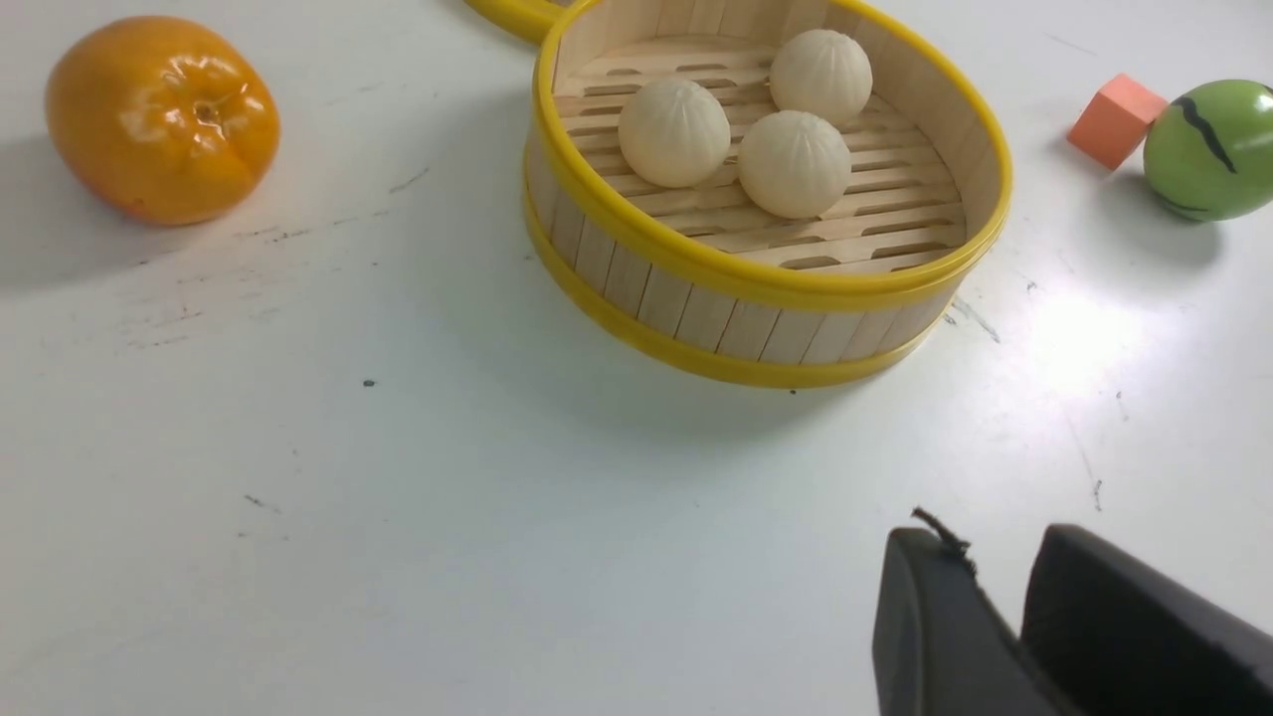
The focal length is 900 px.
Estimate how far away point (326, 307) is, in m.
0.37
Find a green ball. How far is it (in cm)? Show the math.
Pixel: (1208, 145)
Opposite edges: (1208, 84), (1208, 220)
Size in the image = 220 - 84 = 136 px
Real size ≈ 7.3 cm
Distance = focal length * real size / size in the image = 900 * 7.3 / 136 = 48.3 cm
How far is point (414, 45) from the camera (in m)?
0.48
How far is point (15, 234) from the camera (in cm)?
36.2
